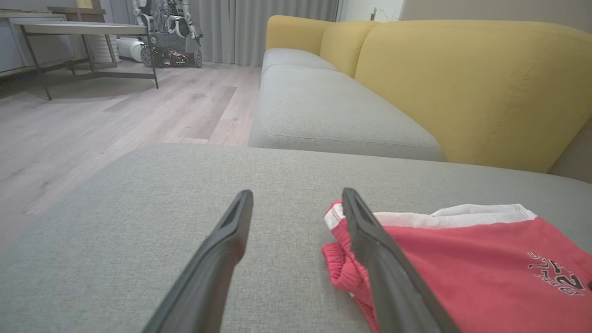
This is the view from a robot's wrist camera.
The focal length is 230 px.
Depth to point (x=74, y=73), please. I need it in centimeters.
I'd say 196.9 centimeters.
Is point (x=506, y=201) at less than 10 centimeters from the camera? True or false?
false
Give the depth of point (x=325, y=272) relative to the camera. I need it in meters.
0.208 meters or so.
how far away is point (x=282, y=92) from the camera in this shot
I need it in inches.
32.3 inches, roughly.
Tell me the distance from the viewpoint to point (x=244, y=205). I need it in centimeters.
Roughly 9.1 centimeters from the viewpoint.
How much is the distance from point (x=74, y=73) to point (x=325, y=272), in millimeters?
Looks like 2902 millimeters.
